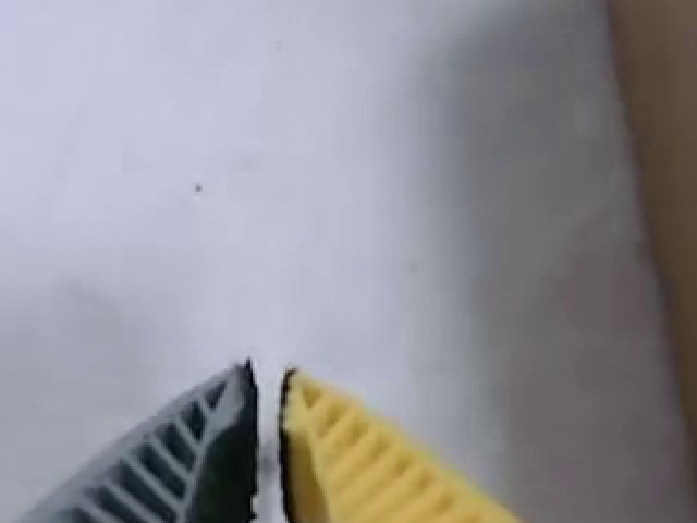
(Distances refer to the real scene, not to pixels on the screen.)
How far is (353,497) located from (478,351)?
2.24 inches

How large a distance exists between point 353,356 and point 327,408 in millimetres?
36

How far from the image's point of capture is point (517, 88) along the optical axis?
16.3cm

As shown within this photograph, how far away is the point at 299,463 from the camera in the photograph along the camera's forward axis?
11.8cm

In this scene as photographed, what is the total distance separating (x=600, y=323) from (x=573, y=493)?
2.7 centimetres

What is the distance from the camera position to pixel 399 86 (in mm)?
163

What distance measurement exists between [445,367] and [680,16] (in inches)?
2.50

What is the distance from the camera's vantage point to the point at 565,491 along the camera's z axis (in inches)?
6.16

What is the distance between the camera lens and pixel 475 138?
16.2 centimetres

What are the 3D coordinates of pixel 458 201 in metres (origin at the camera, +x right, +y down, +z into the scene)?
(0.018, -0.010, 0.161)

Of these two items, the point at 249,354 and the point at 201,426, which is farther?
the point at 249,354

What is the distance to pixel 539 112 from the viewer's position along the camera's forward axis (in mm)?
163

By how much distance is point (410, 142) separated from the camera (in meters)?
0.162

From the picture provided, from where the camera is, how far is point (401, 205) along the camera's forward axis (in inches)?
6.34

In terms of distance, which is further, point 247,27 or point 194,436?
point 247,27

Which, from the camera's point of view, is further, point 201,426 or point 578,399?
point 578,399

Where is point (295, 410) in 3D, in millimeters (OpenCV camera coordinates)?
(-7, 19, 124)

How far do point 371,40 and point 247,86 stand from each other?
0.073ft

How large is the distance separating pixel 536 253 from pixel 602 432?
0.099 feet

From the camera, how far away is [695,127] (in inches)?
5.14

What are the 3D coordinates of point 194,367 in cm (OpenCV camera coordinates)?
(-2.5, 1.7, 15.9)
